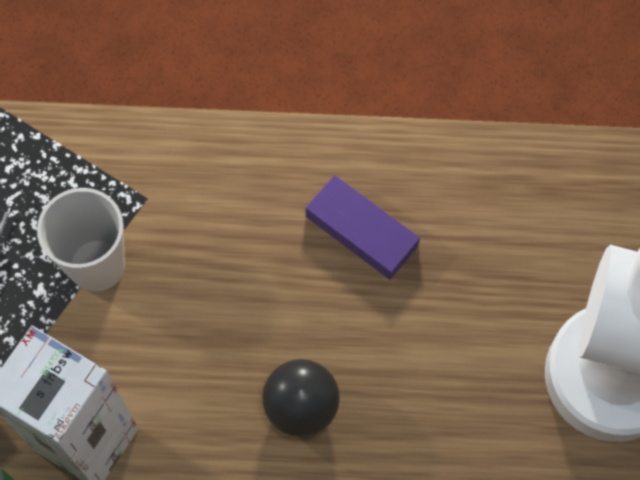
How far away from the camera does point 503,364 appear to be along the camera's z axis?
3.896 ft

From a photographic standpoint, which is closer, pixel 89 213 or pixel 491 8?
pixel 89 213

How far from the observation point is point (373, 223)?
1.212 meters

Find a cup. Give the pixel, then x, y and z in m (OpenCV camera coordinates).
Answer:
[84,237], at (-0.215, -0.002, 1.214)

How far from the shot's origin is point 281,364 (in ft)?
3.742

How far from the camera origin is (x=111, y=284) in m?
1.206

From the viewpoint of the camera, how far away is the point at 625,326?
98.2 cm

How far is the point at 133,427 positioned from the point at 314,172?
0.294 m

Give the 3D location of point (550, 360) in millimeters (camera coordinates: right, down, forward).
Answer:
(200, 105, 1156)

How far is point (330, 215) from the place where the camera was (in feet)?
3.985

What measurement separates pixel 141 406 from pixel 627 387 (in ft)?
1.373

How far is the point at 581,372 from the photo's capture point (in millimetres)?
1146

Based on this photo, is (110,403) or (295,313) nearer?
(110,403)

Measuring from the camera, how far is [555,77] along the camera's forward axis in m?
2.317

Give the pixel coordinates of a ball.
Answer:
(300, 398)

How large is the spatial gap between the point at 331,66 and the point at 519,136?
42.87 inches

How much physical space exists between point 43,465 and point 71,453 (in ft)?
0.494

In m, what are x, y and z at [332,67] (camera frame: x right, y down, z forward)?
(0.022, -0.301, 2.324)

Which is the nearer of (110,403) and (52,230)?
(110,403)
